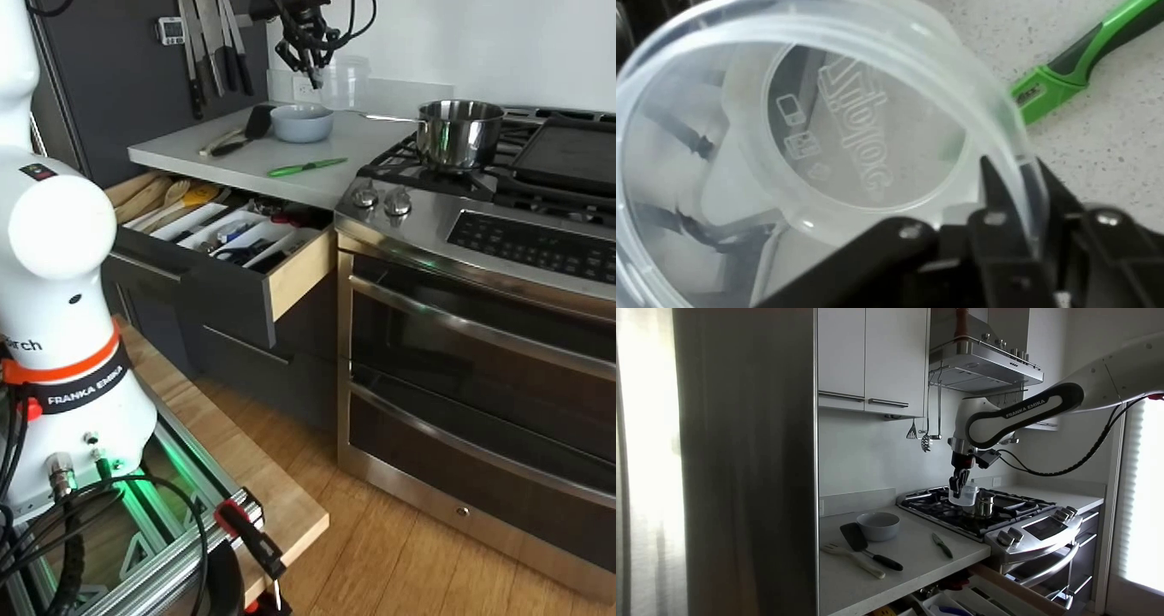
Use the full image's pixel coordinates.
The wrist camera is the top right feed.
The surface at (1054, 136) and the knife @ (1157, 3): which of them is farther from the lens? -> surface at (1054, 136)
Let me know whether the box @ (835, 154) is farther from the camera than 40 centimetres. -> nope
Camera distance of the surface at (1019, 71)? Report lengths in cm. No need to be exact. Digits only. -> 34
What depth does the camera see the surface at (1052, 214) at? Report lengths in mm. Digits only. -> 136
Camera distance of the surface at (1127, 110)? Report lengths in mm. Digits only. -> 341
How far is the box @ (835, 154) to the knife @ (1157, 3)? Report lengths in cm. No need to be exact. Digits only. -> 19
